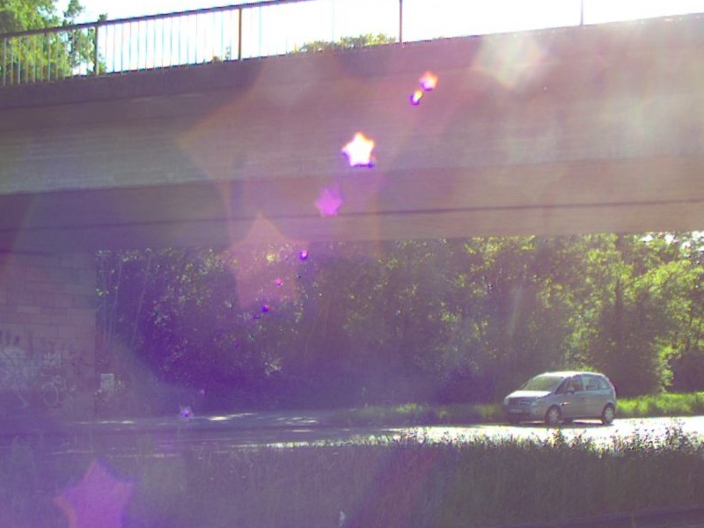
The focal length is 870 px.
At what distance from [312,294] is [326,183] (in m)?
23.3

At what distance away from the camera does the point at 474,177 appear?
1543 cm

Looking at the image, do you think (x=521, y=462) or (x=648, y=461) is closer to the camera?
(x=521, y=462)

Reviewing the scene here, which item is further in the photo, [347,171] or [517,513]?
[347,171]

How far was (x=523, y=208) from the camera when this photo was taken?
18.8 m

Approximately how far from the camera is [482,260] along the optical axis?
38421mm

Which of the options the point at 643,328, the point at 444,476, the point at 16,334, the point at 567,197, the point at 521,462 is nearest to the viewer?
the point at 444,476

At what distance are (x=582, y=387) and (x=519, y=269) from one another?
18850mm

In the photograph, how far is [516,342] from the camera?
4262cm

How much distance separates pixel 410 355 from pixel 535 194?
19.4 meters

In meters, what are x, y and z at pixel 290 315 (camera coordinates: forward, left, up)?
(37.24, 2.67, -2.13)

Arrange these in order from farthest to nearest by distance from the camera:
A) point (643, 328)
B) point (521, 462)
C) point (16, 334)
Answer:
point (643, 328), point (16, 334), point (521, 462)

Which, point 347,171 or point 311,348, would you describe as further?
point 311,348

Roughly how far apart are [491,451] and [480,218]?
11.2 m

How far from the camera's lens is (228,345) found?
2999 centimetres

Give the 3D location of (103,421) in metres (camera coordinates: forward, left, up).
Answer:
(21.01, 6.26, -3.81)

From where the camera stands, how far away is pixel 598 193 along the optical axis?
17.1 meters

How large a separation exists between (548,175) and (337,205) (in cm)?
442

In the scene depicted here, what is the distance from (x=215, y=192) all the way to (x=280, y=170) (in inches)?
82.1

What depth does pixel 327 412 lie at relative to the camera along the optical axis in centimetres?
2592

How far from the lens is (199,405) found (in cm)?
2778

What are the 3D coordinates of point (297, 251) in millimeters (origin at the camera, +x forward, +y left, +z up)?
(35027, 2216, 482)

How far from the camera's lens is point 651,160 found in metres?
14.5
